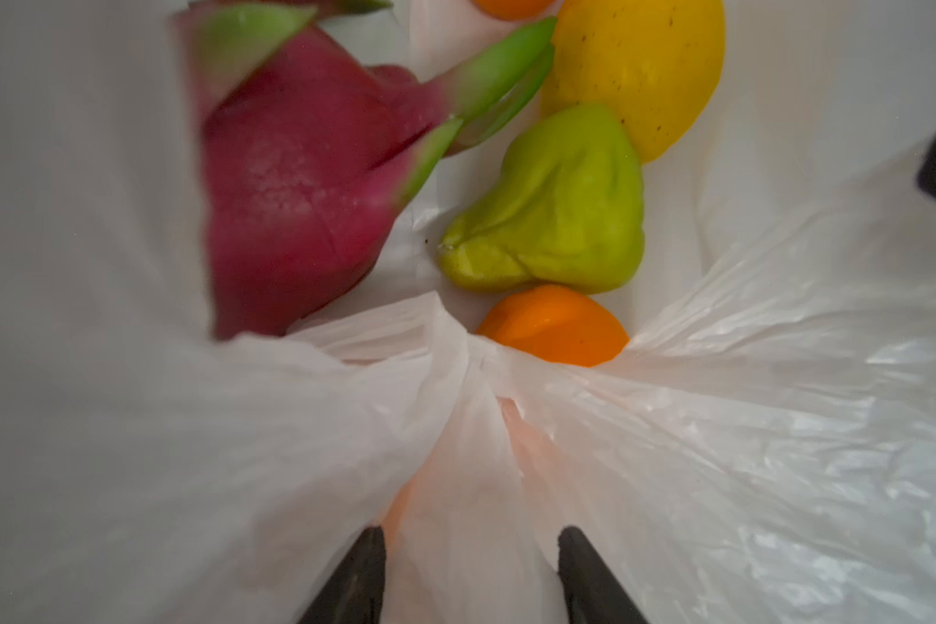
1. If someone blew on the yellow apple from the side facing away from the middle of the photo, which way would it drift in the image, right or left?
left
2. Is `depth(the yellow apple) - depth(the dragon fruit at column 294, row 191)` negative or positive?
positive
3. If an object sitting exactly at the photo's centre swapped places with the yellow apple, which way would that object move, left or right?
right
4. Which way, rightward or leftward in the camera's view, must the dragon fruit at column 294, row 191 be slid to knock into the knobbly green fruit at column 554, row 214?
rightward
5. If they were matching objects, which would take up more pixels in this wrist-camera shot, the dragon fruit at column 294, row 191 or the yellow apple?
the dragon fruit
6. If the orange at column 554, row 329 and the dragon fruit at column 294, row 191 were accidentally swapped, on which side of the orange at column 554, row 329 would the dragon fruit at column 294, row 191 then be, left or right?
right
